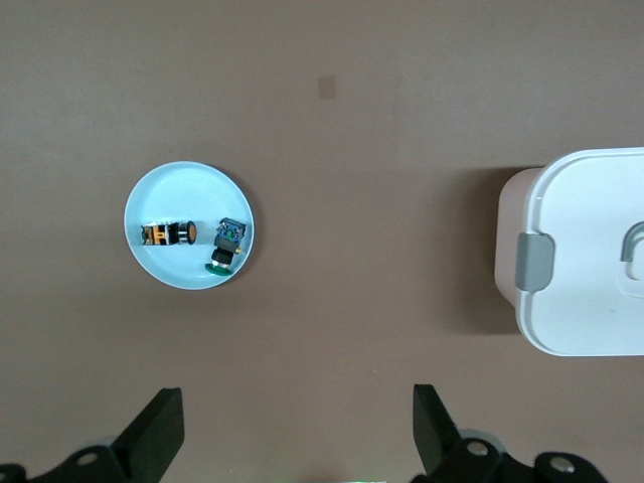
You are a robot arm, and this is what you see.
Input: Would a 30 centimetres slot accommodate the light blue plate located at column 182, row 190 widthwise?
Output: Yes.
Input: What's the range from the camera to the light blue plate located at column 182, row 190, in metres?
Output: 0.558
